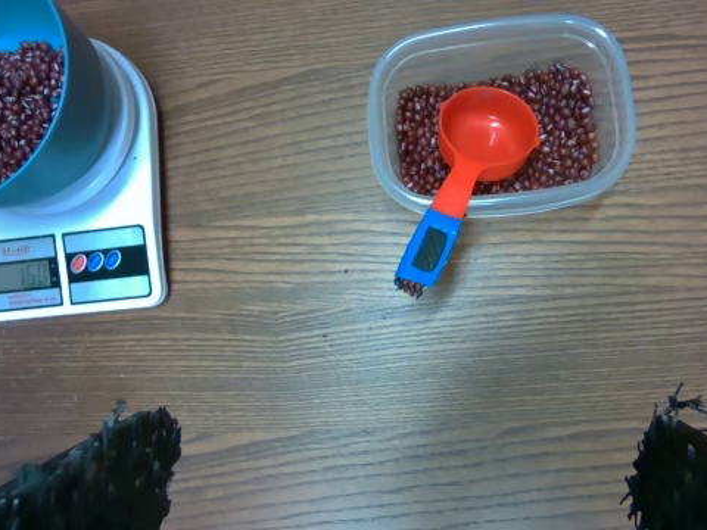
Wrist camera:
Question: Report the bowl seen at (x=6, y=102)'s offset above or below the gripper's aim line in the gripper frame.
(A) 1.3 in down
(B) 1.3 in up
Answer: B

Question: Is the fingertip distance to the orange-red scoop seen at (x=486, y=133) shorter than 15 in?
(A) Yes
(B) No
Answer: A

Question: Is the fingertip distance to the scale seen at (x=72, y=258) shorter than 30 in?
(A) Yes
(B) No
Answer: A

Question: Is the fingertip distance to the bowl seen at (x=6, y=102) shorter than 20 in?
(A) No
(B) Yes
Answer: B

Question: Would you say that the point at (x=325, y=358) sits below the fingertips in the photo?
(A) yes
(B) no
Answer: B

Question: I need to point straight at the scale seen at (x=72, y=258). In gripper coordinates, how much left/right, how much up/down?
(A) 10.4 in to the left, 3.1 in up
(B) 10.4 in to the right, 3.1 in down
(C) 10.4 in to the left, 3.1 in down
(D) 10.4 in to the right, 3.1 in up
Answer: C

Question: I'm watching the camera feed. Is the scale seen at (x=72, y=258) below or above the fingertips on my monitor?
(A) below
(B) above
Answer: B

